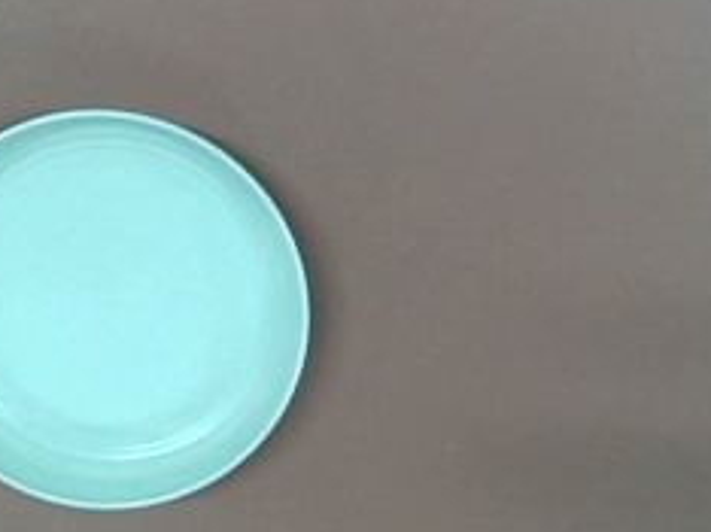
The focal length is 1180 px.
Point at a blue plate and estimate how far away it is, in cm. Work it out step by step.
Pixel: (101, 287)
Opposite edges: (103, 110), (103, 506)
Span in pixels = 506 − 110 = 396 px
Physical span ≈ 19.8 cm
Distance from the camera = focal length × physical span / span in pixels = 1180 × 19.8 / 396 = 59.0 cm
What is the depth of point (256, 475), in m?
0.603
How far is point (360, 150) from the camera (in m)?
0.574
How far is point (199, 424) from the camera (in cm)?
58.9
